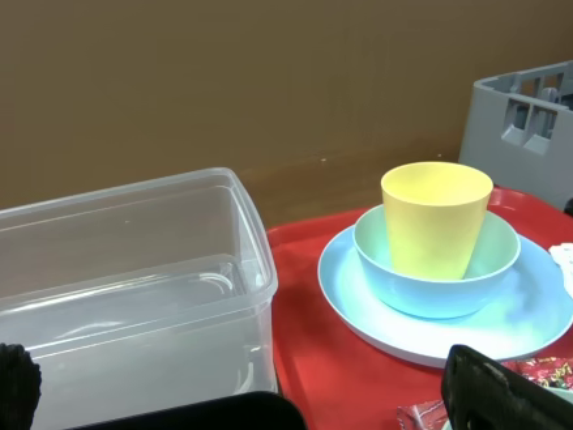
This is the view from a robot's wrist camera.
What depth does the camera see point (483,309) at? Around 33.2 centimeters
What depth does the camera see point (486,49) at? Around 63.7 centimeters
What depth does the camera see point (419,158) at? Around 59.3 centimeters
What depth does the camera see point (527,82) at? Around 55.2 centimeters
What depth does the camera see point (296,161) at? Around 62.4 centimeters
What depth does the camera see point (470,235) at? Around 32.1 centimeters
